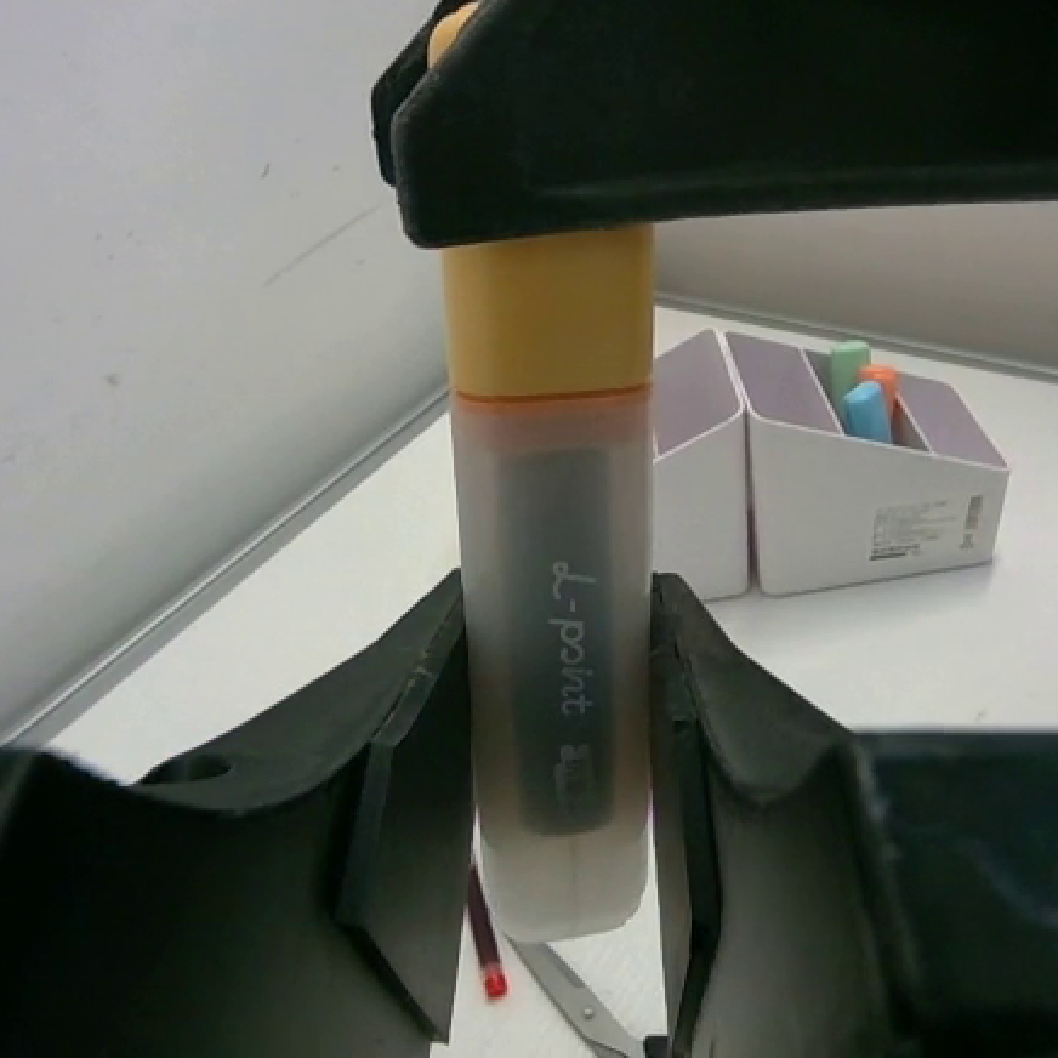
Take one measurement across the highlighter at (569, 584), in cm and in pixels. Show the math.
Actual span ≈ 2.3 cm
Endpoints: (463, 590), (647, 580)
Span in the image = √((647 − 463)² + (590 − 580)²) = 184 px
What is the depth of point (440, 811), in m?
0.10
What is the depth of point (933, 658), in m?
0.51
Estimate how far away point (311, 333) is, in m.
0.73
